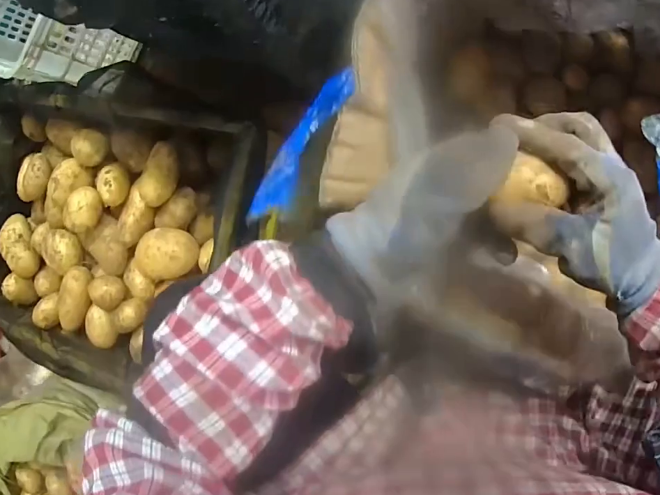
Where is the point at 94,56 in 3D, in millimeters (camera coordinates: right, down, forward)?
(-442, -330, 628)

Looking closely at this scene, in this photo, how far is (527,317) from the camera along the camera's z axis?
1.120ft

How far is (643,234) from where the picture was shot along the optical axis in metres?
0.212

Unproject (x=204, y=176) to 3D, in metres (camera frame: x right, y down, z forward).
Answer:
(-0.194, -0.107, 0.628)

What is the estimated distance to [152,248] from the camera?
0.561 metres

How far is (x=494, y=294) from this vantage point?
13.48 inches

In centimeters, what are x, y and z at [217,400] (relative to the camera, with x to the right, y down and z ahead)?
(-7.1, 8.8, 24.0)

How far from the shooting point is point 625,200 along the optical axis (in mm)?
211

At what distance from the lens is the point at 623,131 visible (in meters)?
0.495

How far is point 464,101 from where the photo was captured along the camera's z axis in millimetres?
590

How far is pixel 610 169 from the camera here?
0.213 m

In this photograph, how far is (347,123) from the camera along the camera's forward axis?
30.0cm
